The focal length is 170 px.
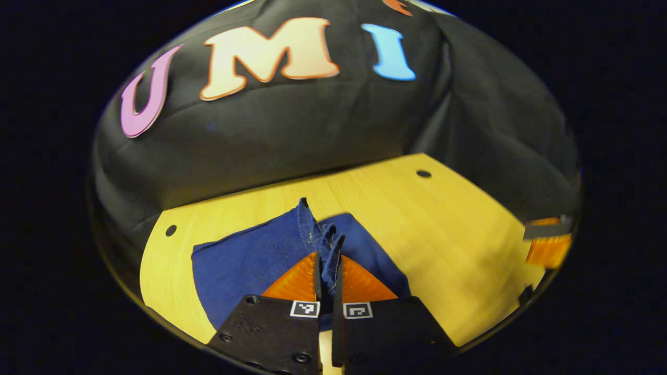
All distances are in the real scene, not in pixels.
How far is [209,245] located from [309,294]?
1.002ft

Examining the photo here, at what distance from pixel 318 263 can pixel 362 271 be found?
0.118 feet

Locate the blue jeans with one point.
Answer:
(245, 260)

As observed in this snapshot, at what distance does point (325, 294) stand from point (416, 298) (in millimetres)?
54

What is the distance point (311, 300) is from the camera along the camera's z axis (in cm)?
7.3

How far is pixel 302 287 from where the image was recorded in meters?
0.087

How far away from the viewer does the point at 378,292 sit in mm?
82

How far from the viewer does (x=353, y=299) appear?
7.5 centimetres

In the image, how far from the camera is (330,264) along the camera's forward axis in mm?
122

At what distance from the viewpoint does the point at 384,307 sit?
6.0cm

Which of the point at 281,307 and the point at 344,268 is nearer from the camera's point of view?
the point at 281,307

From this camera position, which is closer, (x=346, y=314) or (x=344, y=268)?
(x=346, y=314)

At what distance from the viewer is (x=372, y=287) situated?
88mm

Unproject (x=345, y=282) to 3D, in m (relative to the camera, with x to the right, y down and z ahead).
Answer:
(0.009, 0.070, 0.097)

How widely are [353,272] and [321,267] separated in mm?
26

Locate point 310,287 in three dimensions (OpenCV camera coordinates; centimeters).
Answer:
(-1.4, 6.9, 8.8)

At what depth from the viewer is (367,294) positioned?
8.1 cm
